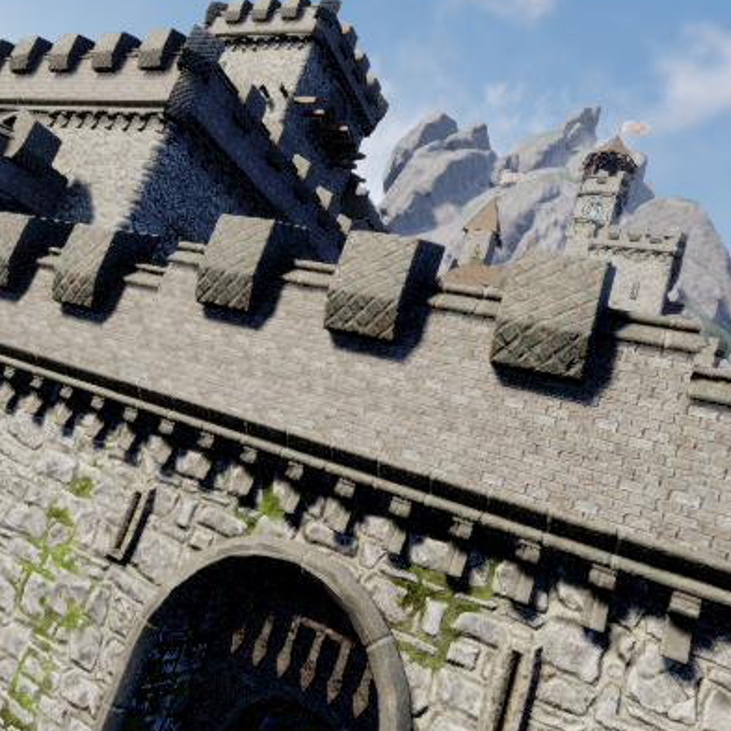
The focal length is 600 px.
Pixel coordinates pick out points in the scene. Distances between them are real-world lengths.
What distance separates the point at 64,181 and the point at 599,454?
25.5 metres

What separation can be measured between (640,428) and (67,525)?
10853 millimetres

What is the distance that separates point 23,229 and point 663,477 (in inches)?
569

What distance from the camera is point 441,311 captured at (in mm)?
9996

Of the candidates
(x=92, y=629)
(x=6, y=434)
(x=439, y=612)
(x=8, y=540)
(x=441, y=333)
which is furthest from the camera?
(x=6, y=434)

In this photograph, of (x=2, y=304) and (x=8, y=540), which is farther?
(x=2, y=304)

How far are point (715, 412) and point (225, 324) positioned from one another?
27.4 feet

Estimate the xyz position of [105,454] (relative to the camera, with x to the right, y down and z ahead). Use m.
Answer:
(-5.43, 1.85, 12.33)

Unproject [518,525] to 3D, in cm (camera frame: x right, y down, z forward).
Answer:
(219, 229, 860)

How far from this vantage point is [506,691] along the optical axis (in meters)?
8.29

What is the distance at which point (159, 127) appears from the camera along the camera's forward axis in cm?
2470

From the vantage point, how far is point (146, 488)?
37.7 feet

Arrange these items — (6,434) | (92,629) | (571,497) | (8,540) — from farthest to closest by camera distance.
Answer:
(6,434), (8,540), (92,629), (571,497)

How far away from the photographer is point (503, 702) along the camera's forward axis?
8.26 metres

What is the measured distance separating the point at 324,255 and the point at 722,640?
3139 cm

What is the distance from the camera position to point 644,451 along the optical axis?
822 centimetres

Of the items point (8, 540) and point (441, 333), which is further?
point (8, 540)

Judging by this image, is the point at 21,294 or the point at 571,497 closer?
the point at 571,497

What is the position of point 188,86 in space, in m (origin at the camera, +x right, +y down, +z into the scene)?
(-7.33, -11.59, 24.47)

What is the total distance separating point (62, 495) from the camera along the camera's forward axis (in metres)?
12.4

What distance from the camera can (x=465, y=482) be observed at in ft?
29.3

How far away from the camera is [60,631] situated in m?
11.3

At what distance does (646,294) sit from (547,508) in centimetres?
7488
